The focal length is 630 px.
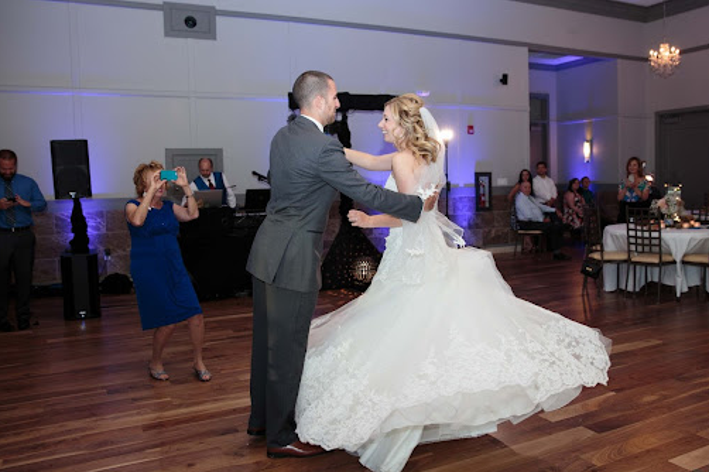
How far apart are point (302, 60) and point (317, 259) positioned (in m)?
7.03

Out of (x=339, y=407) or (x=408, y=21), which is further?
(x=408, y=21)

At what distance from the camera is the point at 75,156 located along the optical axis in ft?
23.3

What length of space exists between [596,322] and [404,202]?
3.61 meters

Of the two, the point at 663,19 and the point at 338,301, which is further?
the point at 663,19

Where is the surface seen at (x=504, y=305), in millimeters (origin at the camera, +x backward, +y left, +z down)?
(-3111, -751, 348)

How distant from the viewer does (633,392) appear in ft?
12.4

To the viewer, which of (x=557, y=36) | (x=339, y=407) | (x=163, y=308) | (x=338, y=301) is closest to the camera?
(x=339, y=407)

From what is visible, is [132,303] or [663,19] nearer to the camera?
[132,303]

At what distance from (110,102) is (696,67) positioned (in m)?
10.2

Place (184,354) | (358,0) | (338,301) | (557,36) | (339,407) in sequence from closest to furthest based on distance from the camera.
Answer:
(339,407), (184,354), (338,301), (358,0), (557,36)

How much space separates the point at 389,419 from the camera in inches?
103

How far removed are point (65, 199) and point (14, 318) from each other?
2086mm

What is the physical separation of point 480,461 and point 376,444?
1.76 ft

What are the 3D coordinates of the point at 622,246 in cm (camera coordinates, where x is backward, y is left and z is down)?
(-697, -303, 12)

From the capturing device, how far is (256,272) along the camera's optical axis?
2861 mm

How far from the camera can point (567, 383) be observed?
2.83 m

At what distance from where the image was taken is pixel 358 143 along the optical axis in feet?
32.5

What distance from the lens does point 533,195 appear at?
11122mm

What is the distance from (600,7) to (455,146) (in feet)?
13.7

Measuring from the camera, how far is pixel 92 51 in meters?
8.19

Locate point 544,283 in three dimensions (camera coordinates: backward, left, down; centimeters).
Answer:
(-772, -236, 59)

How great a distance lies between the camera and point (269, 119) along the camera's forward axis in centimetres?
923
